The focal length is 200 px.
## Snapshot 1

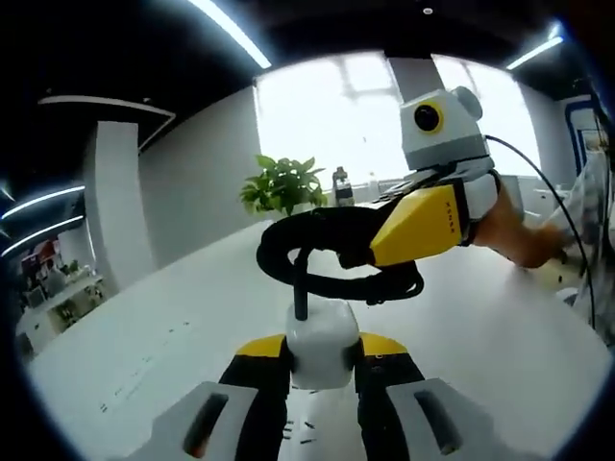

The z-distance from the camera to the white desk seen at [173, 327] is 27.7 cm.
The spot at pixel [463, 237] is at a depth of 7.8 cm.
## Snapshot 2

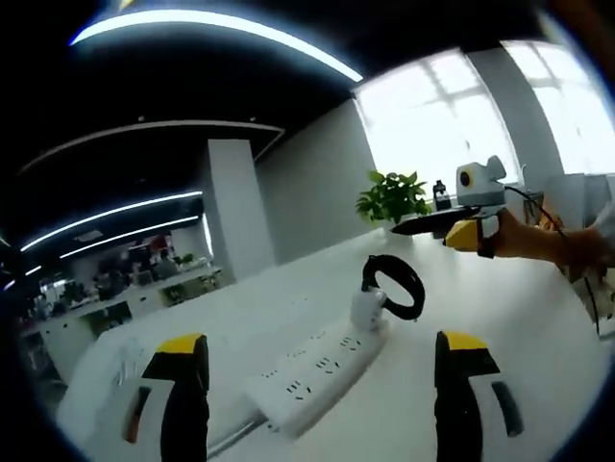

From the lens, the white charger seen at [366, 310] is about 23.8 cm away.
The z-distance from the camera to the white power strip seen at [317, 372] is 18.5 cm.
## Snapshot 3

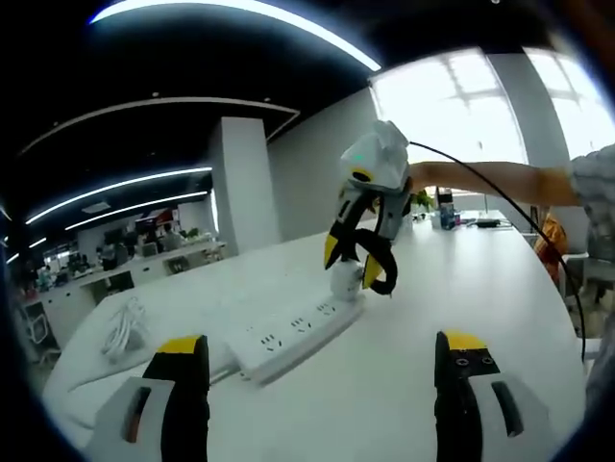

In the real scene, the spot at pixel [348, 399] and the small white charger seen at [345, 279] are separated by 16.0 cm, point to point.
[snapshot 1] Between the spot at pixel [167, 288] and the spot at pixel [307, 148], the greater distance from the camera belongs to the spot at pixel [307, 148].
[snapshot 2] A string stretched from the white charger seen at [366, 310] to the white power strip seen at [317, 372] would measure 9.7 cm.
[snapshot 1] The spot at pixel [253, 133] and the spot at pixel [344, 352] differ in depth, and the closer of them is the spot at pixel [344, 352].
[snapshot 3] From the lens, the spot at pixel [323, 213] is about 325.5 cm away.
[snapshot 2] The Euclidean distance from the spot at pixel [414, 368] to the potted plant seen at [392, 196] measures 80.6 cm.
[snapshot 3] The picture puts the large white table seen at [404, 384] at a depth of 13.8 cm.
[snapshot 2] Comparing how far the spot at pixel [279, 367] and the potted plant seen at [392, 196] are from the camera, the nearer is the spot at pixel [279, 367].
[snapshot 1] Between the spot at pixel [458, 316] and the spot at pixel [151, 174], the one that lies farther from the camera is the spot at pixel [151, 174].
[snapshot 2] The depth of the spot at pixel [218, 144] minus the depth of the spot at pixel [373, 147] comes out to 51.3 cm.
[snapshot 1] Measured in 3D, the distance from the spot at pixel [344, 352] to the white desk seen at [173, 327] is 34.6 cm.
